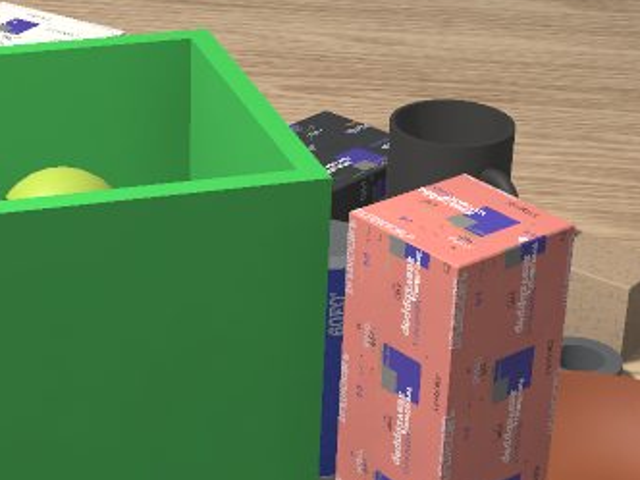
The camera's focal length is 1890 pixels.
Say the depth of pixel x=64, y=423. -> 841 millimetres
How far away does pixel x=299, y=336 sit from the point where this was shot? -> 862 millimetres
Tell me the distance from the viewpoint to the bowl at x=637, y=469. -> 1026 millimetres
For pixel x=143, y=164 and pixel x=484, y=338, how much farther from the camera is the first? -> 193 millimetres
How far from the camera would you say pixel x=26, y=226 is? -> 793 millimetres
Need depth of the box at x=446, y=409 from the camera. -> 817 millimetres
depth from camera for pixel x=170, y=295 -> 831 millimetres
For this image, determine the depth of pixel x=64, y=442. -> 845 millimetres
